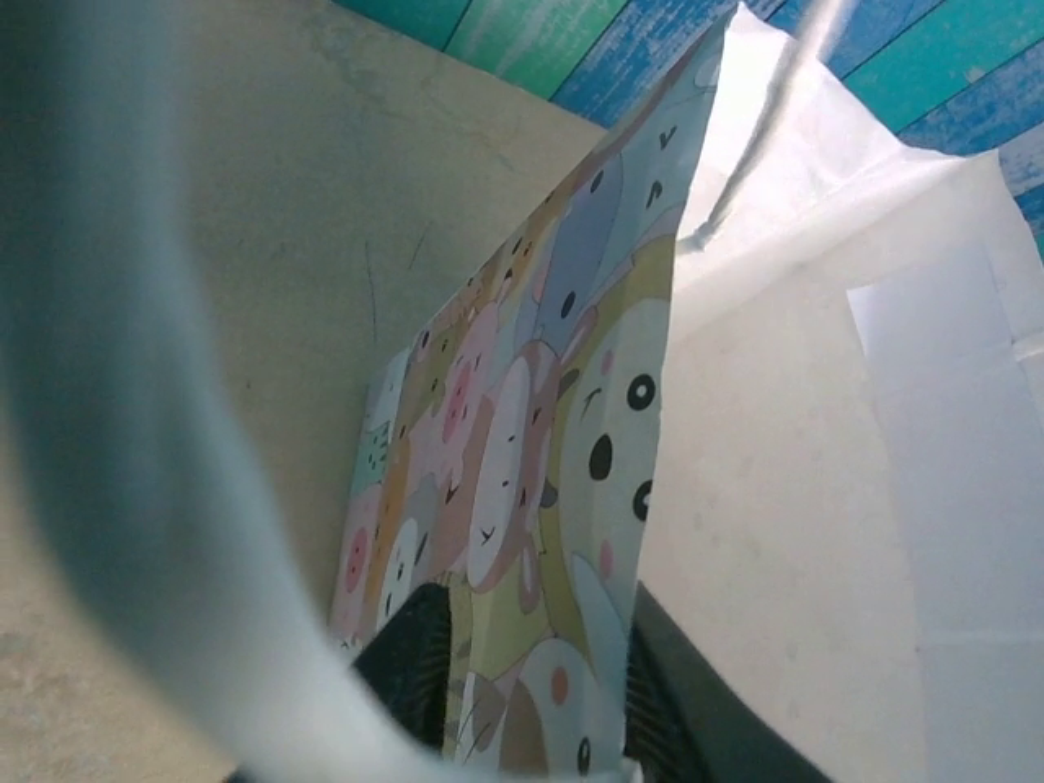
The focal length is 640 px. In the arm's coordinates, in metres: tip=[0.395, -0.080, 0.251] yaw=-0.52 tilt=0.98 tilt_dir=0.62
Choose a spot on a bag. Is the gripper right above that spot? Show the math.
Bag: at (560, 424)
Spot straight below the gripper: (529, 613)
Offset right in the image ≈ 0.012 m
Offset up in the image ≈ 0.034 m
Image right, in the arm's axes = (cos(yaw), sin(yaw)) = (cos(-0.52), sin(-0.52)) = (0.868, -0.497)
Image up, in the arm's axes = (-sin(yaw), cos(yaw)) = (0.497, 0.868)
Move = offset right * image right + offset up * image up = 0.012 * (0.868, -0.497) + 0.034 * (0.497, 0.868) = (0.027, 0.024) m
Target = tip + move = (0.395, -0.080) + (0.027, 0.024) = (0.422, -0.056) m
Length of the move = sqrt(0.027^2 + 0.024^2) = 0.036 m
Lined up (within 0.02 m)? 0.036 >= 0.02, so no
